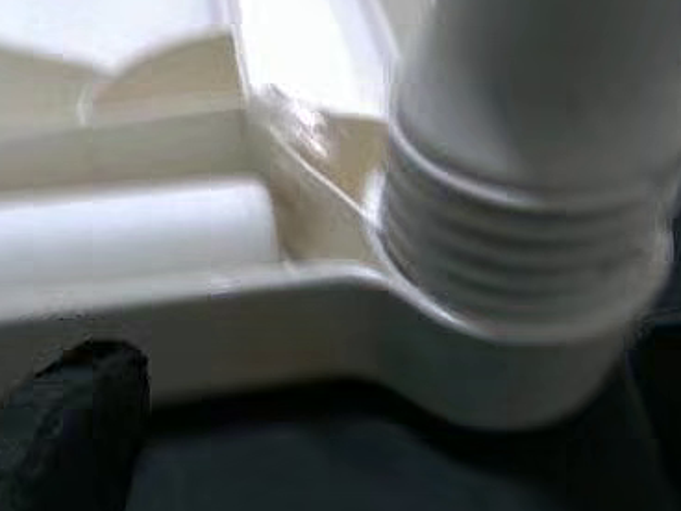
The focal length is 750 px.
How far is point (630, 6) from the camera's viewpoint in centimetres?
8.9

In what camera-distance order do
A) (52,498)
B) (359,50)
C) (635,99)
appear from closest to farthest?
(52,498)
(635,99)
(359,50)

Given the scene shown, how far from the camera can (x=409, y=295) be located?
0.13 m

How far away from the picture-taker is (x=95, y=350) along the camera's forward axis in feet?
0.31

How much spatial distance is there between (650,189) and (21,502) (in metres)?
0.09

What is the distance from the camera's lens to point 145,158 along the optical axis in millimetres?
162

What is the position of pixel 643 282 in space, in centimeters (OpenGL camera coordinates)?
(5.0, -0.4, -12.4)

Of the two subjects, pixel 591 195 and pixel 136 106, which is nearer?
pixel 591 195

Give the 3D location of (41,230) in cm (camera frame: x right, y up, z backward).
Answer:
(-5.7, 0.5, -14.2)

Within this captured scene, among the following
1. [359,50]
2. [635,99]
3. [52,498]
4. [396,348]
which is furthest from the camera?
[359,50]

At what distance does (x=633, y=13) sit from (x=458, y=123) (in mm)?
26

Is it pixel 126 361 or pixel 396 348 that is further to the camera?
pixel 396 348

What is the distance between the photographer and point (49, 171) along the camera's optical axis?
16.2cm

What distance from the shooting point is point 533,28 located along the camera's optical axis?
0.09 meters

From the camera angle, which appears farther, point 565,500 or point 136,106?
point 136,106

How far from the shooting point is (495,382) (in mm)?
130

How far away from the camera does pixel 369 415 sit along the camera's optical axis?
0.14m

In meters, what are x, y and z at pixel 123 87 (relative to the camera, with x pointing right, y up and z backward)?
(-0.054, 0.041, -0.186)

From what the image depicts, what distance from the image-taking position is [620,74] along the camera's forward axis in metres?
0.10

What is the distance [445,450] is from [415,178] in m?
0.05

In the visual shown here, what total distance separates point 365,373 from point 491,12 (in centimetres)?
7.4

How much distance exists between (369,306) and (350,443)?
0.03m

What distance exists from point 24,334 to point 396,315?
0.207ft
